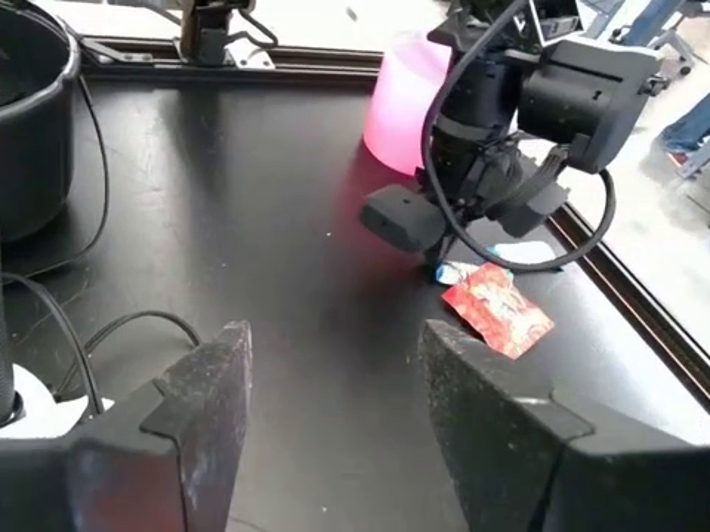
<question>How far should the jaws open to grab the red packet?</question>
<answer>0.084 metres</answer>
